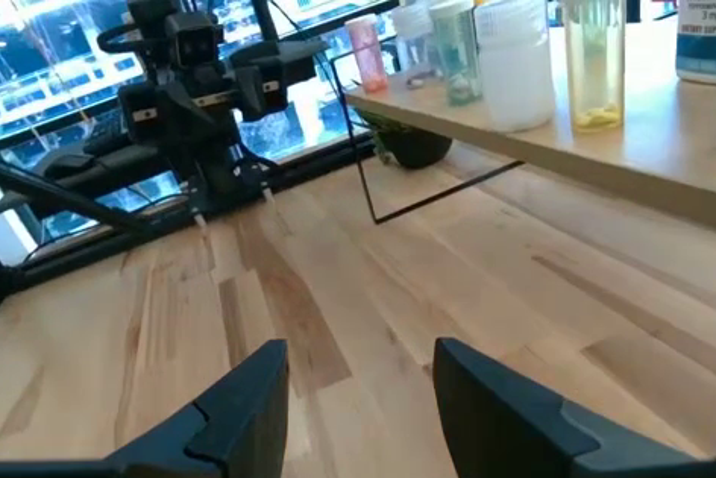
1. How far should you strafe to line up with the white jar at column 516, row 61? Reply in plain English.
8.5 cm right or so.
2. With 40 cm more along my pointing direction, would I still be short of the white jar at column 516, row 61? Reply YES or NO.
NO
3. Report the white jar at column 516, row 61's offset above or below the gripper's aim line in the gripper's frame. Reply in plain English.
6.9 cm up.
